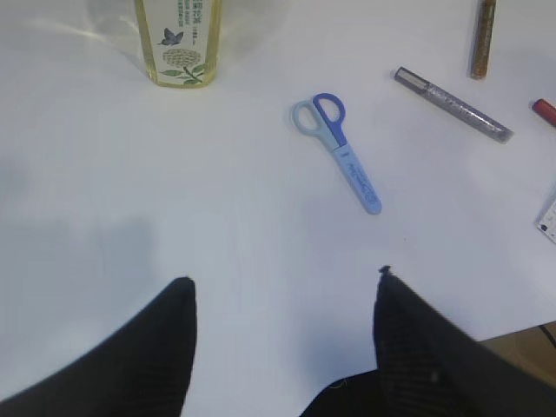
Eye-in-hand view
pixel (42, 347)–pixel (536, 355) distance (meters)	0.407
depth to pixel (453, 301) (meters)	0.376
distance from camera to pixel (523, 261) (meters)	0.400
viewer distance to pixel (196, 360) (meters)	0.322
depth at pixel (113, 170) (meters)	0.347
